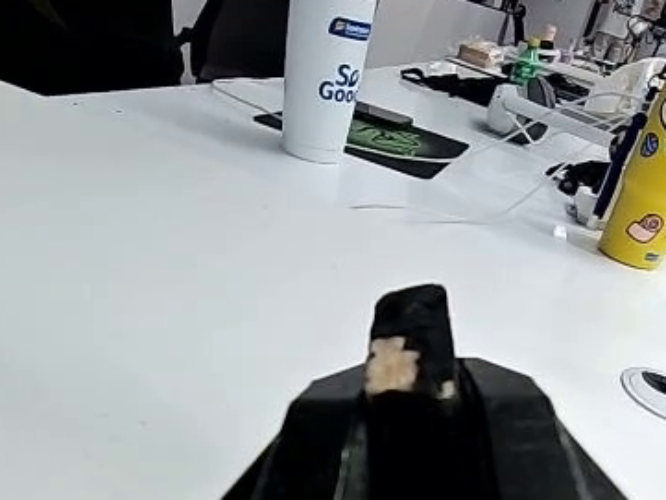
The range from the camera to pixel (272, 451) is 7 centimeters.
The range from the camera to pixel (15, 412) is 23 centimeters.
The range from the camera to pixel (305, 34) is 59 centimeters.
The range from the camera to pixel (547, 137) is 105 centimeters.
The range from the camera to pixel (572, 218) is 65 centimeters.
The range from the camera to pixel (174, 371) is 27 centimeters.
